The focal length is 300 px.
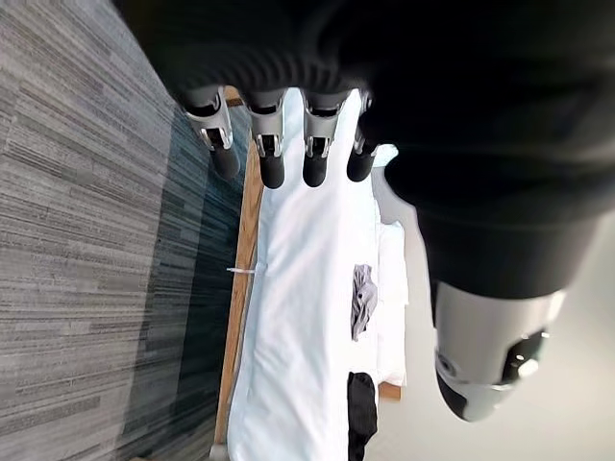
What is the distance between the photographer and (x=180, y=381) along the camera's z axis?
1.046 meters

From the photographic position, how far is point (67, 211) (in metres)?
0.696

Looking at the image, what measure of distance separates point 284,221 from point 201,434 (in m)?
0.927

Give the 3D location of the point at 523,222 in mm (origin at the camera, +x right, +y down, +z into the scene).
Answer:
(40, -5, 57)

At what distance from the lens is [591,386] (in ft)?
4.796

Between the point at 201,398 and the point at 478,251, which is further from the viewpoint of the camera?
the point at 201,398

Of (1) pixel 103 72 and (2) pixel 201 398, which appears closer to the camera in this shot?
(1) pixel 103 72

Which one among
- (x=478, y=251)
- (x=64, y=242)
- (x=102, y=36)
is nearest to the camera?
(x=478, y=251)

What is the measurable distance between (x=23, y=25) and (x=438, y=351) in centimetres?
94.5

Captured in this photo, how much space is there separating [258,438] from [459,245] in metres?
0.823

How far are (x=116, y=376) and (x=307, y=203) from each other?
0.704 meters

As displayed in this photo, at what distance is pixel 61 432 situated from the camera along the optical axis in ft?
2.242

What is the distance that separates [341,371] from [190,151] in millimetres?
900

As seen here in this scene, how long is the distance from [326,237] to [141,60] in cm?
74.9

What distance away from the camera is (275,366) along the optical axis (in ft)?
2.476

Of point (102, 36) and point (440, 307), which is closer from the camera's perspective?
point (440, 307)

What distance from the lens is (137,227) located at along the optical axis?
878mm

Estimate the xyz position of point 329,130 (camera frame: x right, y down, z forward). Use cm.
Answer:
(0.7, -5.6, 14.2)

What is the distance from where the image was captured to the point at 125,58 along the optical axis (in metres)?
0.831

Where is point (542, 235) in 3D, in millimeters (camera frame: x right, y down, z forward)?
(44, -2, 58)

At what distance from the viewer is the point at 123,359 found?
0.836 meters

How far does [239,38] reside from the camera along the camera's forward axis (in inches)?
2.49

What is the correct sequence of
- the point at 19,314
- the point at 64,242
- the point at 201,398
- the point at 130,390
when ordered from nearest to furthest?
the point at 19,314
the point at 64,242
the point at 130,390
the point at 201,398
